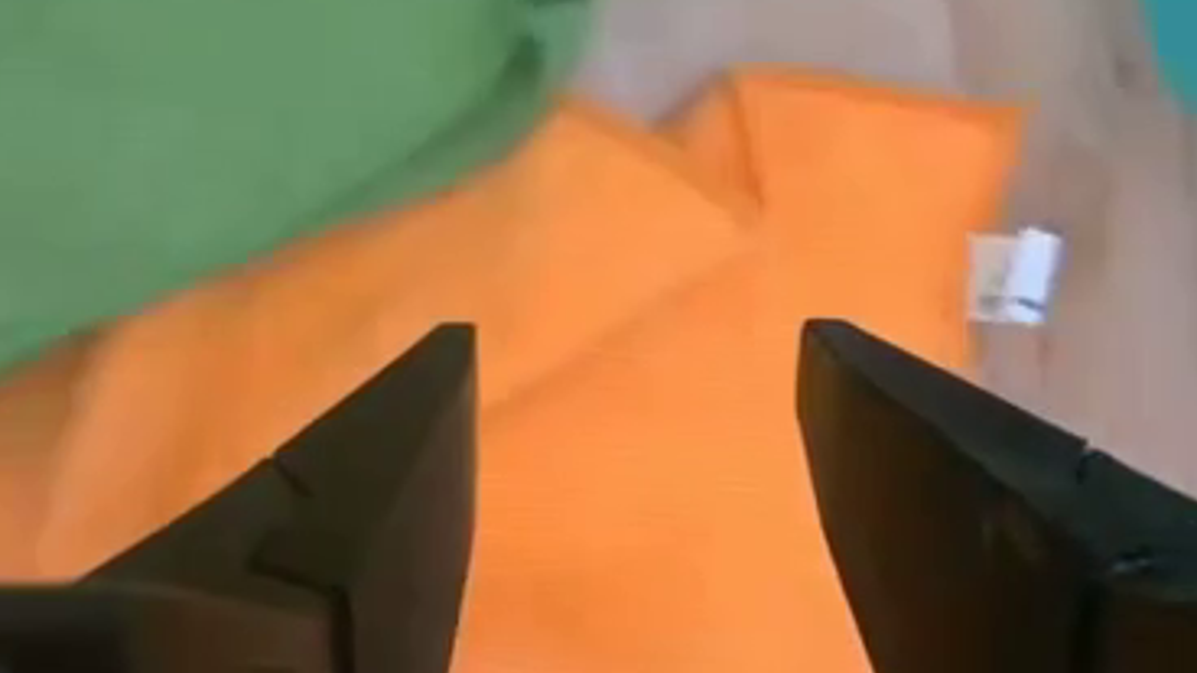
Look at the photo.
gripper aperture needed for the small white tag? Measure in meters. Round it.
0.02 m
Guess how far the small white tag is from the lens.
a. 0.25 m
b. 0.13 m
a.
